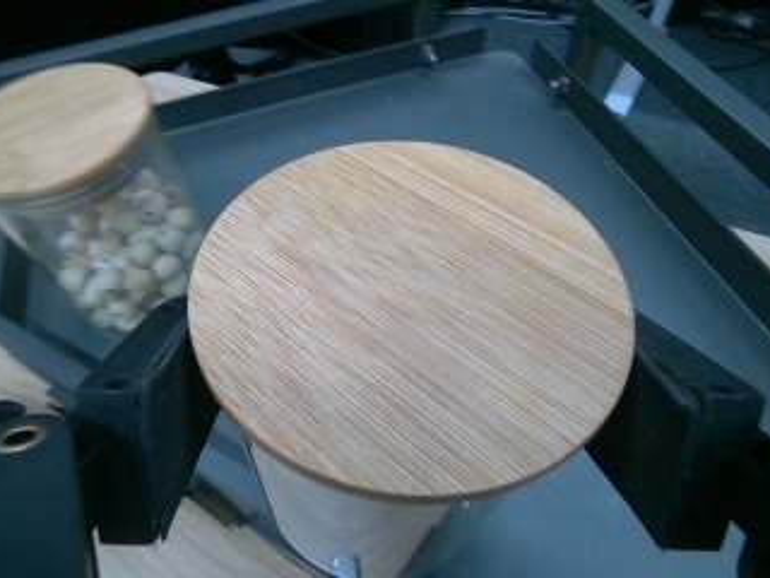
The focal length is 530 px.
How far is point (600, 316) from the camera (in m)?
0.07
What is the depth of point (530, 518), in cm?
16.7
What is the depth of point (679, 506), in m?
0.07
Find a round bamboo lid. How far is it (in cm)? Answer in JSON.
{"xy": [412, 316], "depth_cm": 7.4}
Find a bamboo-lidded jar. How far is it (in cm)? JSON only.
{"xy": [56, 150], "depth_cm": 16.2}
